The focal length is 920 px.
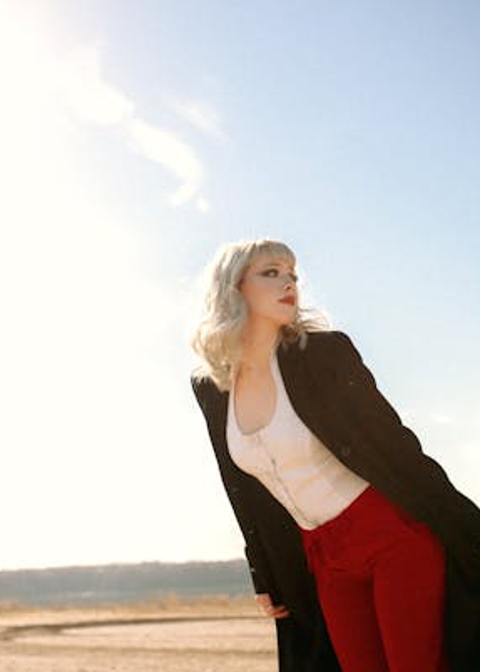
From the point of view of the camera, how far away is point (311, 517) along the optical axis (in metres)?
2.52

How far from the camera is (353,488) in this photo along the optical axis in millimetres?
2467

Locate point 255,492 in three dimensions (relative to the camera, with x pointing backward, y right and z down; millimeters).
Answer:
(-2783, 46, 476)

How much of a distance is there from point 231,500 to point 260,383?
398mm

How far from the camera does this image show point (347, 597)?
2494 mm

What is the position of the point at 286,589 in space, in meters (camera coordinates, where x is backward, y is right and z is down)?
(-2.74, 0.14, 0.76)

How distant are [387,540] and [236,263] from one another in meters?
0.91

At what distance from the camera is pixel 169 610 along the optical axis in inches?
1169

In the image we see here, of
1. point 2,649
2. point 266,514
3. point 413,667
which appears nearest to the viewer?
point 413,667

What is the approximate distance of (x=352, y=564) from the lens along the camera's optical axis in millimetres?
2440

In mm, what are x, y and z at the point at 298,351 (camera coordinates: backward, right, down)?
(-2639, 168, 47)

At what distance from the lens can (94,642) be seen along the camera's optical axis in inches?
640

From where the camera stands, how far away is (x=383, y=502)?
243 centimetres

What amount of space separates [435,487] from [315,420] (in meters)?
0.37

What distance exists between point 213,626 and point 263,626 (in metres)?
1.35

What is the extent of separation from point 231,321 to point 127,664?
10.3 meters

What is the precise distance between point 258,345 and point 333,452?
1.42ft

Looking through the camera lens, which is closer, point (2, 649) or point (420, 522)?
point (420, 522)

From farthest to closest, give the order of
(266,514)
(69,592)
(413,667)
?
(69,592), (266,514), (413,667)

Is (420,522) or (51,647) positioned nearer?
(420,522)

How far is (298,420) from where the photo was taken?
254 centimetres

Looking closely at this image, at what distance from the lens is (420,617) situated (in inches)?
92.7

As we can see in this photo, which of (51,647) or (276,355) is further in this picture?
(51,647)
